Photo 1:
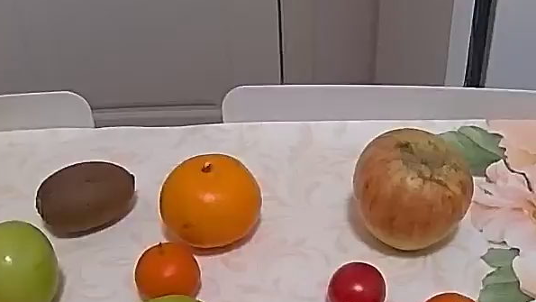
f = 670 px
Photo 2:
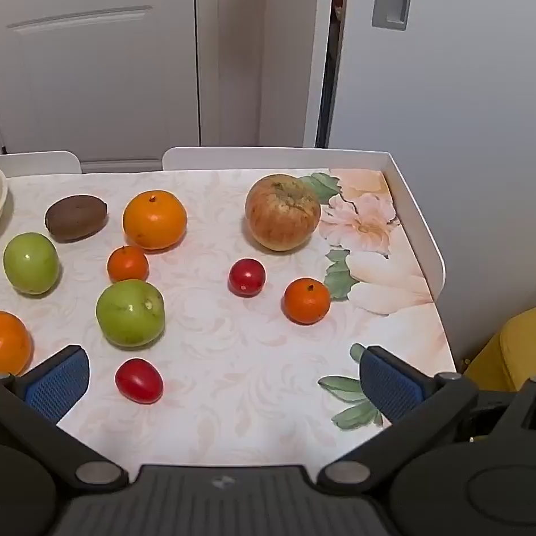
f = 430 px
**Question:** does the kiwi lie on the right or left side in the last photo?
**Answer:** left

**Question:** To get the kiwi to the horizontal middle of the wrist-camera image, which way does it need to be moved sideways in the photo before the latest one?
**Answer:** right

